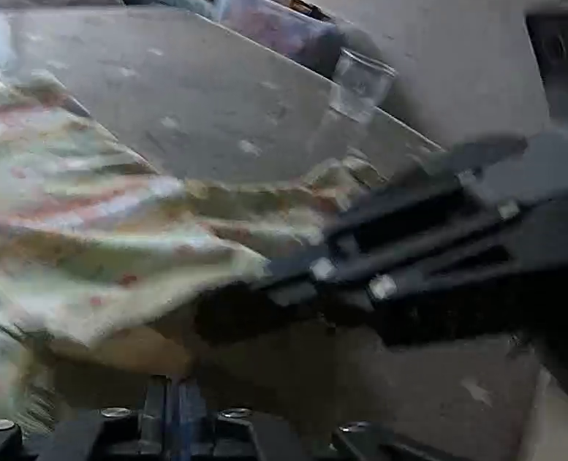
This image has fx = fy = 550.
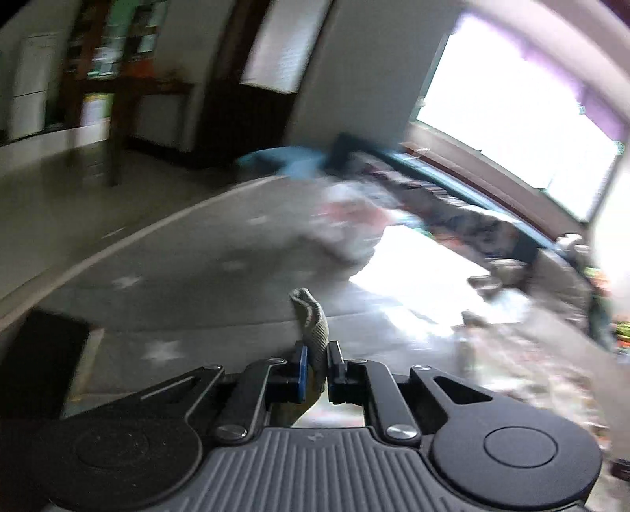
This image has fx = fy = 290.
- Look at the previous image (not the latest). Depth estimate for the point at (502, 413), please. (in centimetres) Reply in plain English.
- The distance from the camera to the point at (502, 413) is 30.6 cm.
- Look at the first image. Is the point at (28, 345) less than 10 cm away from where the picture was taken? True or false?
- false
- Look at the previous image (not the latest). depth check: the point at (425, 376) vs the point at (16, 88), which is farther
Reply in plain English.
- Out of the point at (425, 376) and the point at (16, 88), the one further from the camera is the point at (16, 88).
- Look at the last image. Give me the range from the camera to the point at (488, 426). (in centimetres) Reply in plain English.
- The point at (488, 426) has a depth from the camera of 5.5 cm.
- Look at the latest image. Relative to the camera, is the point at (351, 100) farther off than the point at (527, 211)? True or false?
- false
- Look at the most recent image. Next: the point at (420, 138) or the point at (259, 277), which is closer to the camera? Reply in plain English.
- Between the point at (420, 138) and the point at (259, 277), the one more in the foreground is the point at (259, 277).
